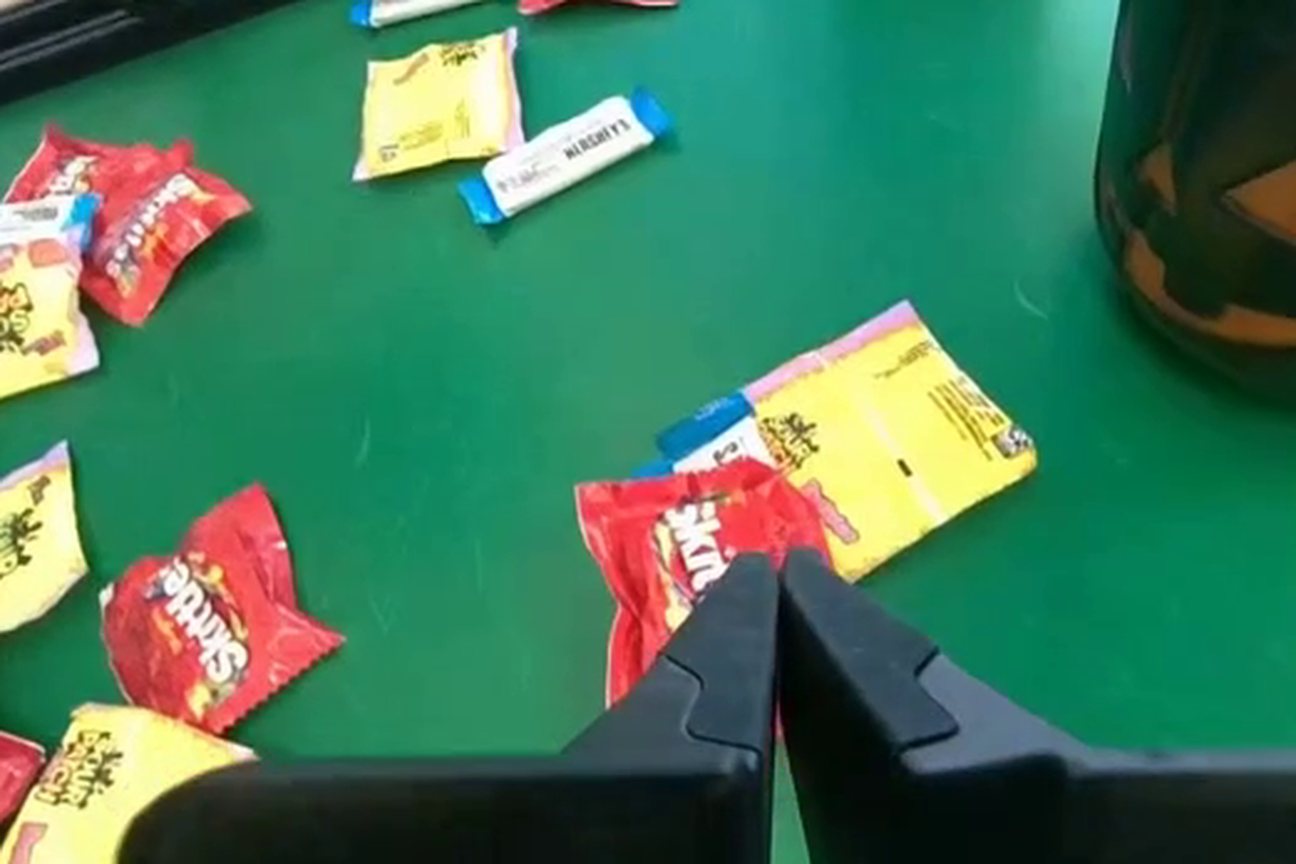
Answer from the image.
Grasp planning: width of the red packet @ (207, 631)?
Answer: 67mm
